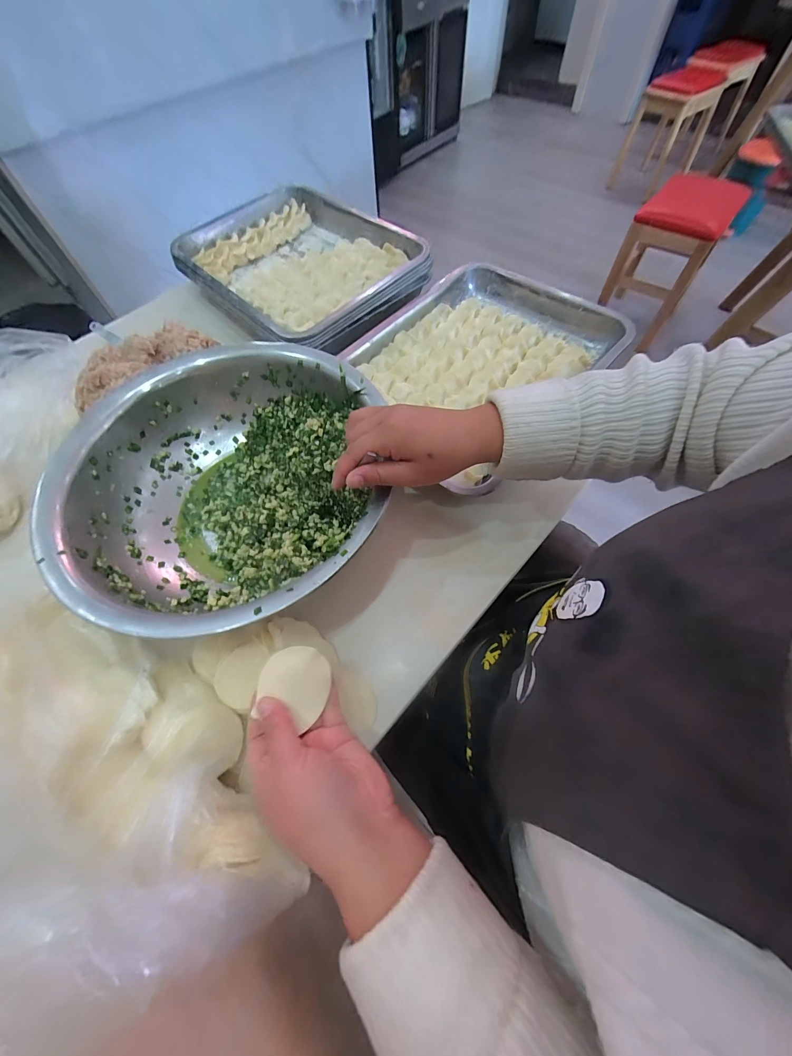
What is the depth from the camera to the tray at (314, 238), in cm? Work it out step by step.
Opposite edges: (194, 228), (394, 313)
Real size parallel to the image plane ≈ 36.3 cm
Size in the image = √((394 - 194)² + (313 - 228)²) = 217 px
Focal length ≈ 360 px
Depth = focal length · real size / size in the image = 360 · 36.3 / 217 = 60.2 cm
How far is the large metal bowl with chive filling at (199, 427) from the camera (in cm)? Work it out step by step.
Opposite edges: (33, 498), (388, 498)
Real size parallel to the image plane ≈ 39.2 cm
Size in the image = 388 - 33 = 355 px
Depth = focal length · real size / size in the image = 360 · 39.2 / 355 = 39.8 cm
